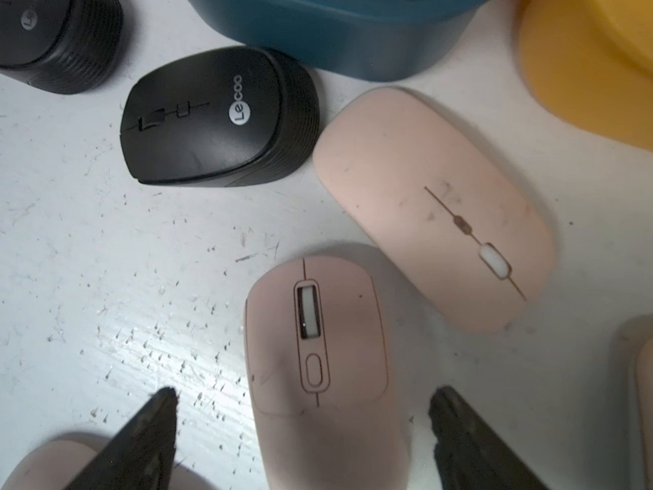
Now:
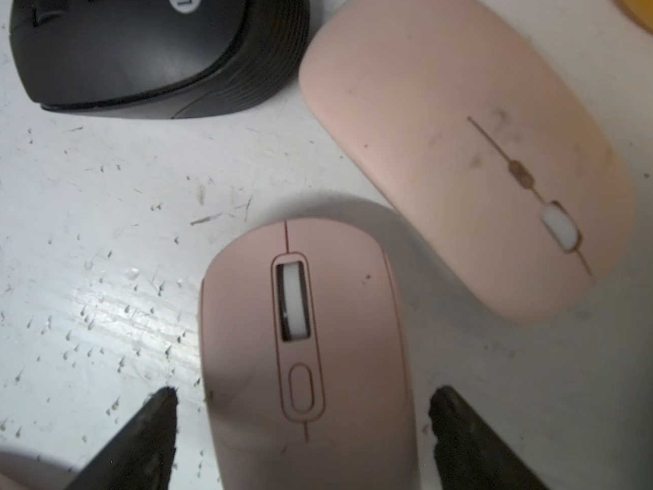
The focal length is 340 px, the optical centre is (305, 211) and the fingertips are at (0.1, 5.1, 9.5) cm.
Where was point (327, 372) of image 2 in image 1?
[332, 359]
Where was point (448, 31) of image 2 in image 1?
[412, 129]
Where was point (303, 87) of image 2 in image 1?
[315, 165]
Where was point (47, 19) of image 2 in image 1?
[149, 127]
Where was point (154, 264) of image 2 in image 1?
[209, 290]
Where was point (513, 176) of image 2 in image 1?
[457, 226]
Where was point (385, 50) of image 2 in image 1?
[370, 142]
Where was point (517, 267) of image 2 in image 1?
[465, 290]
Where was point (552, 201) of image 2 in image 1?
[486, 243]
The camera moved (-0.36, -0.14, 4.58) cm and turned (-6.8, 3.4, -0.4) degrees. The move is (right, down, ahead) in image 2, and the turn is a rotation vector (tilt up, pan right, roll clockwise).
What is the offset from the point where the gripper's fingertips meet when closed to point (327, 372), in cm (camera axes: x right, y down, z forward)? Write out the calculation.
In image 1: (332, 359)
Lens distortion: small
Without the rotation = (332, 359) rotated by (6.8, -3.4, 0.4) degrees = (310, 313)
Parallax in y = 313 - 372 = -59 px
Pixels from centre = 313 - 211 = 102 px
Depth = (focal length · move down - pixels from centre · move ahead) / parallax = (340 · (-0.14) - 102 · 4.58) / (-59) = (-47.6 - 467.16) / (-59) = -514.76 / (-59) = 8.7 cm
Right of the camera ≈ 0.6 cm
Down from the camera ≈ 3.9 cm
Offset = (right, down, depth) - fingertips = (0.6, 3.9, 8.7) - (0.1, 5.1, 9.5) = (0.5, -1.2, -0.8) cm
If I closed now, would that point be between the fingertips? maybe
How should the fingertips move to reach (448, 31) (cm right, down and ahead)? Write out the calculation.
In image 1: (412, 129)
Lens distortion: small
Without the rotation = (412, 129) rotated by (6.8, -3.4, 0.4) degrees = (394, 87)
Parallax in y = 87 - 31 = 56 px
Pixels from centre = 87 - 211 = -124 px
Depth = (focal length · move down - pixels from centre · move ahead) / parallax = (340 · (-0.14) - (-124) · 4.58) / 56 = (-47.6 - (-567.92)) / 56 = 520.32 / 56 = 9.3 cm
Right of the camera ≈ 3.9 cm
Down from the camera ≈ -4.6 cm
Offset = (right, down, depth) - fingertips = (3.9, -4.6, 9.3) - (0.1, 5.1, 9.5) = (3.8, -9.7, -0.2) cm
If I closed now, would that point be between the fingertips? no
